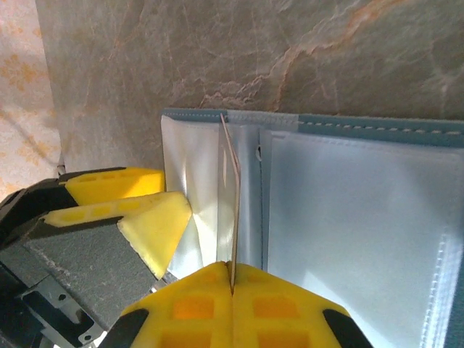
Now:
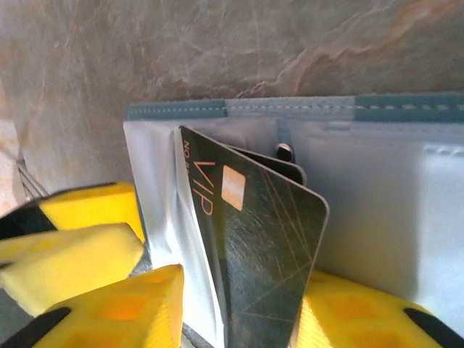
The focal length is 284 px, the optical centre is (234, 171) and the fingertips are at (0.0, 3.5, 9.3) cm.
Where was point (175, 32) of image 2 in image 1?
[196, 42]
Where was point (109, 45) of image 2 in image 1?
[144, 55]
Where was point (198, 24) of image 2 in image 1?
[213, 34]
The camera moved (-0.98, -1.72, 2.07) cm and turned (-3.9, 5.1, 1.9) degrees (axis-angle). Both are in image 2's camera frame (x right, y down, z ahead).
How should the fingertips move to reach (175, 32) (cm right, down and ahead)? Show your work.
Same point in image 1: (196, 42)
Lens distortion: small
With the camera's turn undone = (196, 42) rotated by (3.9, -5.1, -1.9) degrees = (163, 17)
Parallax in y = 17 − 32 = -15 px
Pixels from centre = 17 − 171 = -154 px
Depth = (focal length × move down − pixels from centre × move ahead) ÷ parallax = (284 × (-1.72) − (-154) × 2.07) ÷ (-15) = (-488.48 − (-318.78)) ÷ (-15) = -169.7 ÷ (-15) = 11.3 cm
Right of the camera = (x − centre x) × depth ÷ focal length = (175 − 234) × 11.3 ÷ 284 = -2.3 cm
Down from the camera = (y − centre y) × depth ÷ focal length = (32 − 171) × 11.3 ÷ 284 = -5.5 cm
Offset = (right, down, depth) − fingertips = (-2.3, -5.5, 11.3) − (0.0, 3.5, 9.3) = (-2.3, -9.0, 2.0) cm
Is that point where the fingertips would close? no
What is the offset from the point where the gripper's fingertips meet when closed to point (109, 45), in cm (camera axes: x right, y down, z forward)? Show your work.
Same point in image 1: (144, 55)
Lens distortion: small
With the camera's turn undone = (144, 55) rotated by (3.9, -5.1, -1.9) degrees = (107, 31)
Parallax in y = 31 − 45 = -14 px
Pixels from centre = 31 − 171 = -140 px
Depth = (focal length × move down − pixels from centre × move ahead) ÷ parallax = (284 × (-1.72) − (-140) × 2.07) ÷ (-14) = (-488.48 − (-289.8)) ÷ (-14) = -198.68 ÷ (-14) = 14.2 cm
Right of the camera = (x − centre x) × depth ÷ focal length = (109 − 234) × 14.2 ÷ 284 = -6.2 cm
Down from the camera = (y − centre y) × depth ÷ focal length = (45 − 171) × 14.2 ÷ 284 = -6.3 cm
Offset = (right, down, depth) − fingertips = (-6.2, -6.3, 14.2) − (0.0, 3.5, 9.3) = (-6.2, -9.8, 4.9) cm
Is that point where the fingertips would close? no
